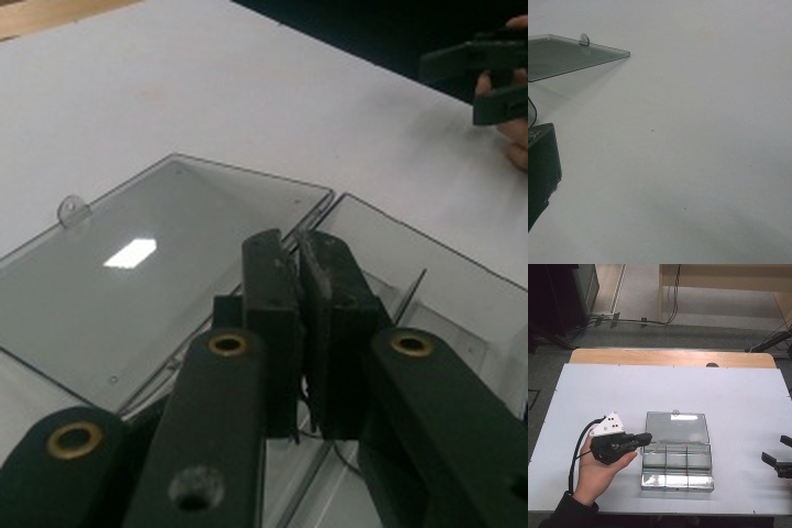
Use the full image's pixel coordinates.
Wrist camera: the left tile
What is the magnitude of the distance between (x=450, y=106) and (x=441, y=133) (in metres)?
0.065

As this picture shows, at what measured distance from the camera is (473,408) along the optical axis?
6.2 centimetres

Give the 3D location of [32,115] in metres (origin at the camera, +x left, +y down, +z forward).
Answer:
(0.170, -0.109, 0.341)

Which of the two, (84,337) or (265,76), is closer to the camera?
(84,337)

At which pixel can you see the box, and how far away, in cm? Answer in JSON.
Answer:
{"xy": [480, 302], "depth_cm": 27.2}

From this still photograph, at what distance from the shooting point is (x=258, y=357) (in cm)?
7.1

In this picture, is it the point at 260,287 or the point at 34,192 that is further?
the point at 34,192

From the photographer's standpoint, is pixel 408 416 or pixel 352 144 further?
pixel 352 144

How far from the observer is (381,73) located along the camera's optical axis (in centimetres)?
52.5

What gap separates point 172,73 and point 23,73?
12.5cm

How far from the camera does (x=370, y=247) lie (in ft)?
0.958

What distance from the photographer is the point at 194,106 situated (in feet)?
1.303

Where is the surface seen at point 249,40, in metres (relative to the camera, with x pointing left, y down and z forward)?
(0.016, -0.240, 0.513)

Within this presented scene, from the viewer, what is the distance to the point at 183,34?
489 millimetres

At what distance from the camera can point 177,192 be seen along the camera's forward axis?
31.7 cm

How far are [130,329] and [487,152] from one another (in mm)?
369

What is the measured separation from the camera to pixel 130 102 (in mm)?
382

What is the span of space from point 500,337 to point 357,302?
9.27 inches
